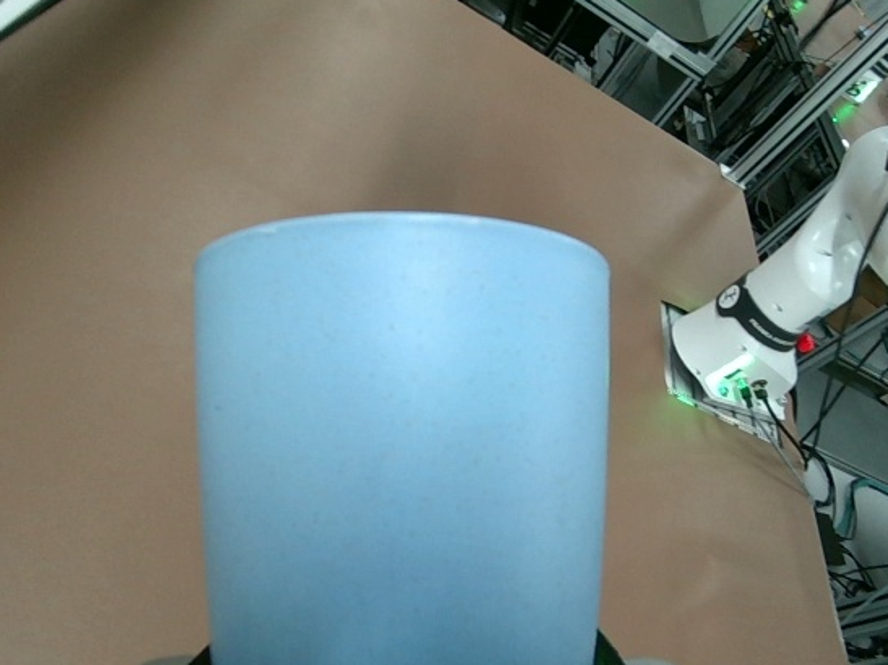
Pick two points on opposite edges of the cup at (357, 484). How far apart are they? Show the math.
Actual size ≈ 7.2 cm
Endpoints: (202, 484), (604, 484)
Apparent size = 604 − 202 = 402 px
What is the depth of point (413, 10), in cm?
120.1
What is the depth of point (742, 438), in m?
0.960
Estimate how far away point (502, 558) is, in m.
0.100
